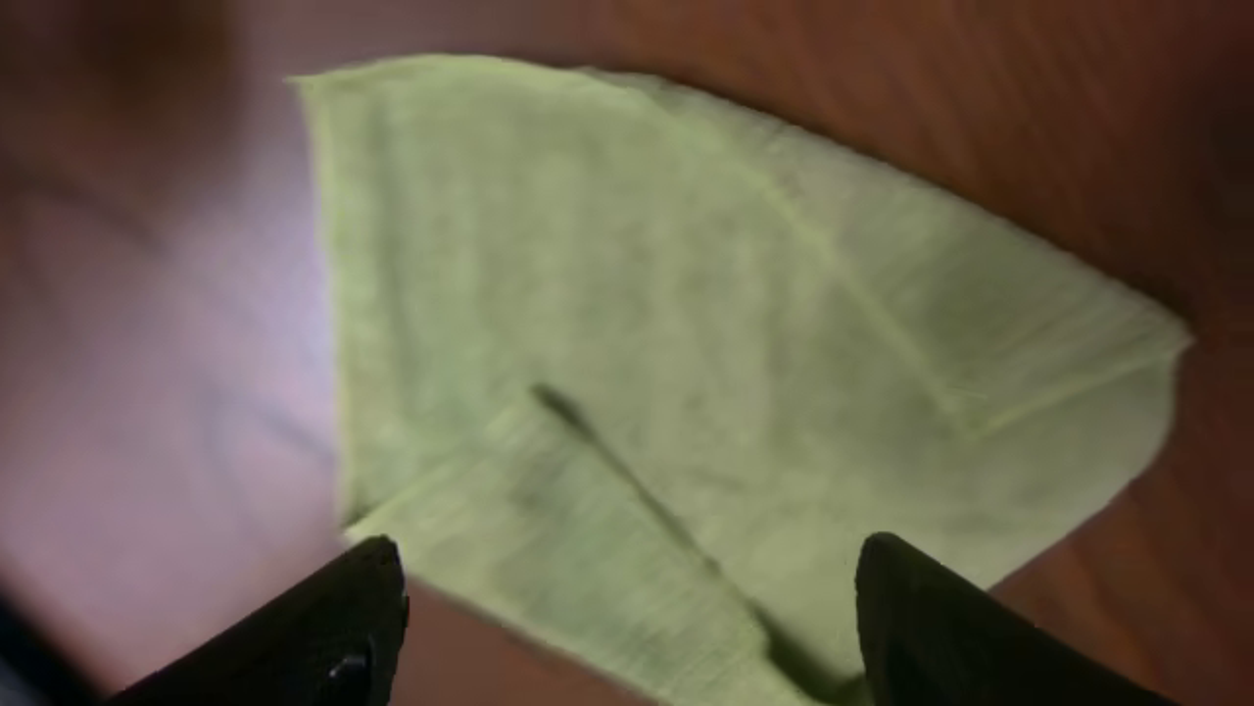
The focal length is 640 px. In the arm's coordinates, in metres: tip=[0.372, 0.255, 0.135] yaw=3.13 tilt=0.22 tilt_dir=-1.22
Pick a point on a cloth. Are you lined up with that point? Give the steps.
Cloth: pixel (727, 336)
Going straight down, the gripper lands at: (654, 359)
Gap right in the image: about 0.027 m
Gap up in the image: about 0.009 m
Image right, in the arm's axes = (cos(yaw), sin(yaw)) = (cos(3.13), sin(3.13)) = (-1.000, 0.012)
Image up, in the arm's axes = (-sin(yaw), cos(yaw)) = (-0.012, -1.000)
Move = gap right * image right + gap up * image up = 0.027 * (-1.000, 0.012) + 0.009 * (-0.012, -1.000) = (-0.027, -0.009) m
Goal = tip + move = (0.372, 0.255) + (-0.027, -0.009) = (0.345, 0.246) m
Length of the move = sqrt((-0.027)^2 + (-0.009)^2) = 0.028 m
Lined up (within 0.02 m)? 0.028 >= 0.02, so no
